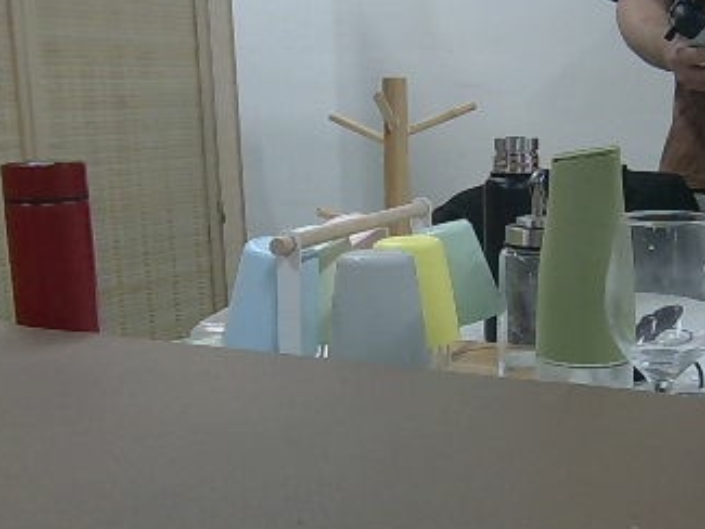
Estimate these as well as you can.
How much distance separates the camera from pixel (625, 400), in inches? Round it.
Around 22 inches
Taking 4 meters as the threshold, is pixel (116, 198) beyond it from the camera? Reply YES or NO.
NO
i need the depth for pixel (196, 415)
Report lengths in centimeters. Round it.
Around 56 centimeters
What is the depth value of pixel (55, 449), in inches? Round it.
Around 21 inches
